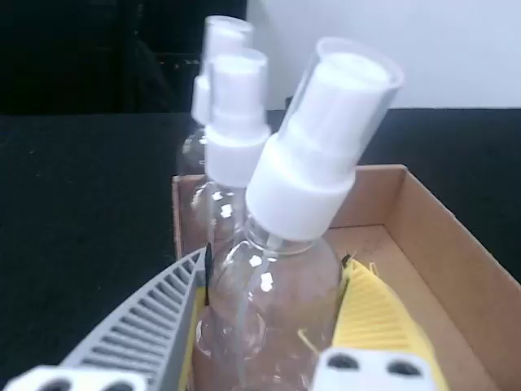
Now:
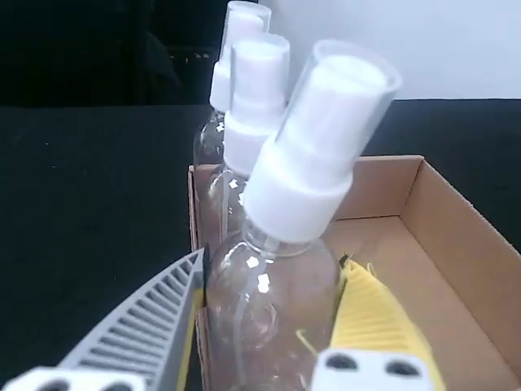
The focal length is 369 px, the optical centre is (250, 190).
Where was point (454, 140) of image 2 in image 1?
[439, 151]
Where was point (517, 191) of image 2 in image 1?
[499, 202]
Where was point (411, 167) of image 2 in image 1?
[395, 177]
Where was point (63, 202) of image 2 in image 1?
[46, 211]
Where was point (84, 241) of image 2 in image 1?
[65, 252]
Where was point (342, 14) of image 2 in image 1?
[331, 24]
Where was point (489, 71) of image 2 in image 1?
[474, 82]
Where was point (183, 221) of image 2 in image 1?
[168, 231]
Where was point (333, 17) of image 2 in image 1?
[322, 27]
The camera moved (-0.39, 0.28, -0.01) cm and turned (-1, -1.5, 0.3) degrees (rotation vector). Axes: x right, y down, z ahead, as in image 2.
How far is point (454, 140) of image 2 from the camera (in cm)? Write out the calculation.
In image 1: (439, 151)
Lens distortion: small
With the camera's turn undone = (439, 151) rotated by (1, 1.5, -0.3) degrees = (452, 143)
Disparity in y = 143 − 140 = 3 px, too small to triangulate
Depth ≈ 42.4 cm
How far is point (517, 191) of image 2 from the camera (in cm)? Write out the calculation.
In image 1: (499, 202)
Lens distortion: small
With the camera's turn undone = (499, 202) rotated by (1, 1.5, -0.3) degrees = (513, 194)
Disparity in x = 513 − 517 = -4 px, too small to triangulate
Depth ≈ 35.3 cm
